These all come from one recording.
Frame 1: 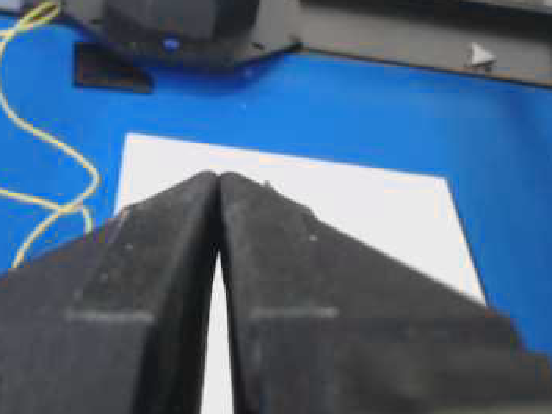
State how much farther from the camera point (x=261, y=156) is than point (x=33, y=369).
Roughly 62 centimetres.
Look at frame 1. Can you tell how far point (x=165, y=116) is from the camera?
Roughly 72 centimetres.
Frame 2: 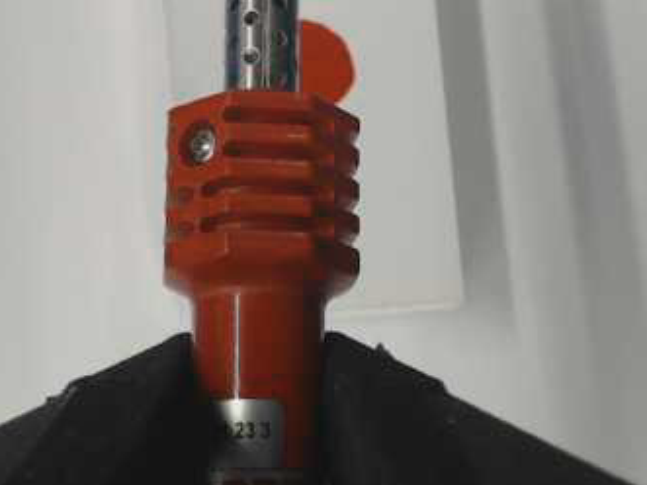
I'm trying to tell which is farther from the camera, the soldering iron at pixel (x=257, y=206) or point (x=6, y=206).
Point (x=6, y=206).
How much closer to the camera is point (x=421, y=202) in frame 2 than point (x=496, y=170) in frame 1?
49 centimetres.
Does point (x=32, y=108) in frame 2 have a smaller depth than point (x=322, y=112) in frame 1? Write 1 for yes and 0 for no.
1
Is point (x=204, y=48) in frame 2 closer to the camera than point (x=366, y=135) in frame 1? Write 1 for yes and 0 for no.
1
